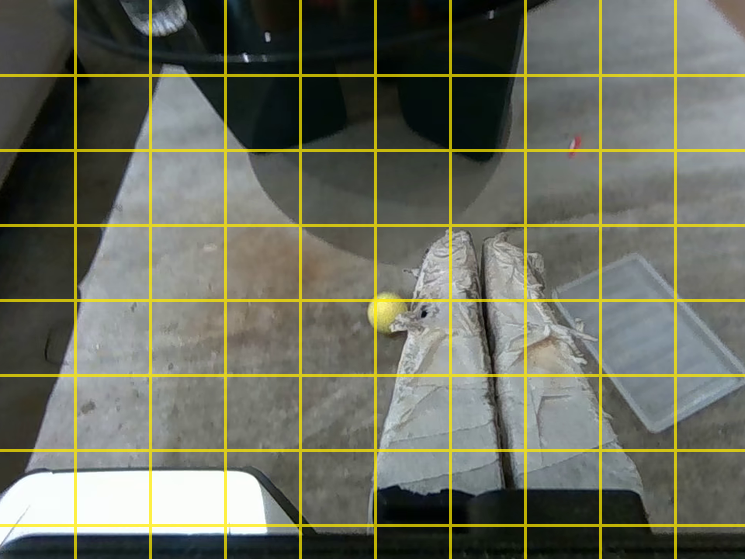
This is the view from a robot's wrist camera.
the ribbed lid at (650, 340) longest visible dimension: 27 centimetres
